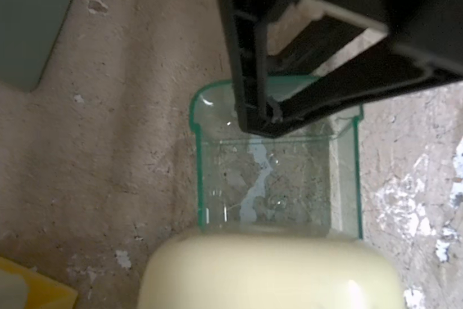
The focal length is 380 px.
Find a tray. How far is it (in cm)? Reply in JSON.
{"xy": [278, 181], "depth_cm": 15.1}
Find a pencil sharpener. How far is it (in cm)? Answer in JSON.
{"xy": [273, 288], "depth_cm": 6.9}
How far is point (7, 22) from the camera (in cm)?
13.1
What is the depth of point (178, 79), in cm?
15.7
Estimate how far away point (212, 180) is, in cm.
15.2
